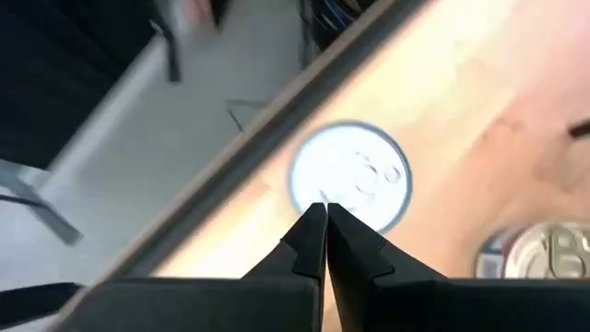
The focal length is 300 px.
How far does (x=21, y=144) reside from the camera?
939mm

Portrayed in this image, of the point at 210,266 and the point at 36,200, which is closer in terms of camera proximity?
the point at 210,266

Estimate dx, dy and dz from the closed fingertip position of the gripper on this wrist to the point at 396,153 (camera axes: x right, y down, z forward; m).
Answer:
(0.061, -0.030, 0.104)

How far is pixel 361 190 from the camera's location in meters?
0.210

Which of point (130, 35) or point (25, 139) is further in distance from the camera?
point (130, 35)

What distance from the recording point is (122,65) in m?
1.117

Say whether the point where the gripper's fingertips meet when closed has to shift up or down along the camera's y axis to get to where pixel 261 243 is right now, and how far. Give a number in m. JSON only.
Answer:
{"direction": "down", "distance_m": 0.039}

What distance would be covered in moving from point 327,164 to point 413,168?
0.253ft

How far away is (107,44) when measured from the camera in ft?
3.413

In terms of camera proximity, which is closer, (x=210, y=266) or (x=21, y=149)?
(x=210, y=266)

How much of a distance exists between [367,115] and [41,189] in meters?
1.225

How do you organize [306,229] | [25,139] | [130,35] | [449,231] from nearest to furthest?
[306,229], [449,231], [25,139], [130,35]

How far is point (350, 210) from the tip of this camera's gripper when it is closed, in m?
0.103

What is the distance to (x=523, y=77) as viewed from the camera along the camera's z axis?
25.3cm

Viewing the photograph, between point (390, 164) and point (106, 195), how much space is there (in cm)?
106.7

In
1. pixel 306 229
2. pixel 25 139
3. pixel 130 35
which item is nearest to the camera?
pixel 306 229

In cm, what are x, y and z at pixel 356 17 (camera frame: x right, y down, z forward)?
(5.5, -14.2, 27.9)

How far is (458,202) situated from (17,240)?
132.4cm

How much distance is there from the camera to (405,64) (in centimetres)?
26.2

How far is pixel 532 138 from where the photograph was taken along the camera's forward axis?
24.1cm

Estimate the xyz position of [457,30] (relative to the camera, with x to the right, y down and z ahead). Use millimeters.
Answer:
(144, -125, 267)

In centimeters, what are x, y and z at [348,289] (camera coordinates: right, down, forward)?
(1.4, 3.2, 8.0)

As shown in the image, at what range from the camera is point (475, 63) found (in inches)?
10.19

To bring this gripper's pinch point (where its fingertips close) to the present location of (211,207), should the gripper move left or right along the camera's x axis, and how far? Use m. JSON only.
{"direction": "left", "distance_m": 0.076}

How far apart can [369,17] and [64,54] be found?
42.47 inches

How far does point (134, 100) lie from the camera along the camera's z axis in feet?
3.544

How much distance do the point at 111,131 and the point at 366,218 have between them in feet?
3.677
